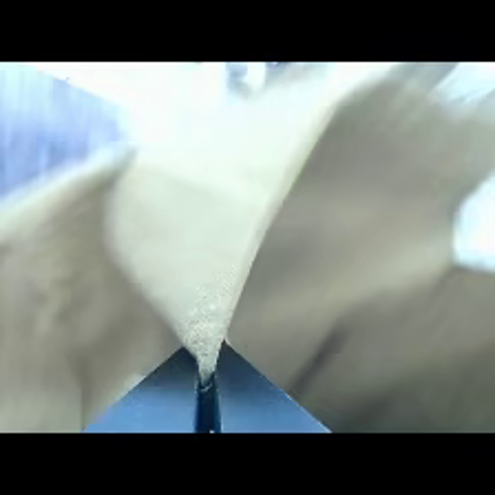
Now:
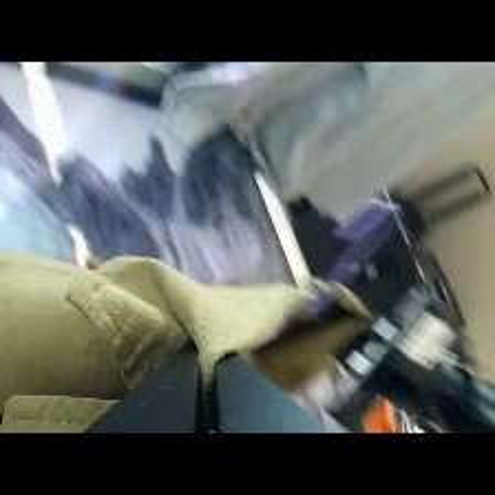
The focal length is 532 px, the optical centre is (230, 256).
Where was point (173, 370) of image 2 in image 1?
on the gripper
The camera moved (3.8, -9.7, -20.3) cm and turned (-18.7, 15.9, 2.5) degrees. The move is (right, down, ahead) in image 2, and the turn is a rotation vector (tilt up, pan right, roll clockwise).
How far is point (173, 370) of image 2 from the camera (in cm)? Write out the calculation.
Match in image 1: it moves with the camera, so can't triangulate
Depth by eye ≈ 14.1 cm
